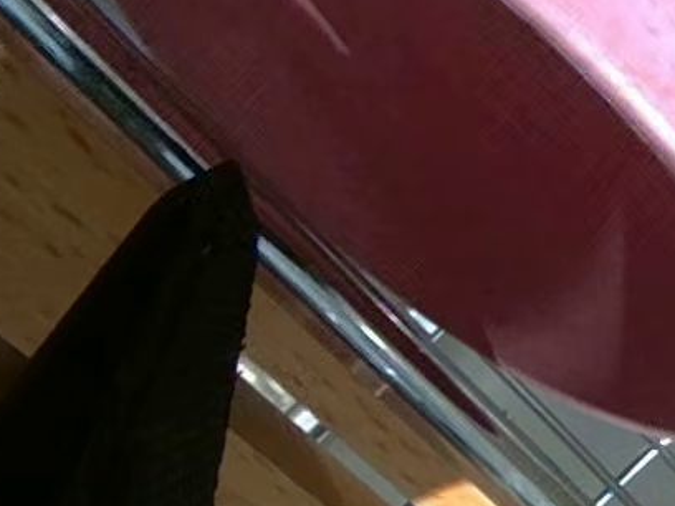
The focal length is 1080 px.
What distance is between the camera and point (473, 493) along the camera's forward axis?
161 millimetres

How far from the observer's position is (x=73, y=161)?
13.3 cm

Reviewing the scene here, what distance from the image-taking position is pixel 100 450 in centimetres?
8.2

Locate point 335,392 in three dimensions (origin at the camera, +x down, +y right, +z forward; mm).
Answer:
(19, 0, 151)

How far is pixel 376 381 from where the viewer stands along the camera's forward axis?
0.498 ft

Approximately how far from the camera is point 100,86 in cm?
13.1

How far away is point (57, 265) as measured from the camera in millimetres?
137

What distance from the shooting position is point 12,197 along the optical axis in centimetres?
13.3

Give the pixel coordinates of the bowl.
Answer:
[553, 2]

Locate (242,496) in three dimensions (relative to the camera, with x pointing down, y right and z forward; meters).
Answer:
(0.033, -0.012, 0.152)

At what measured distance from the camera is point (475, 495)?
0.16 m
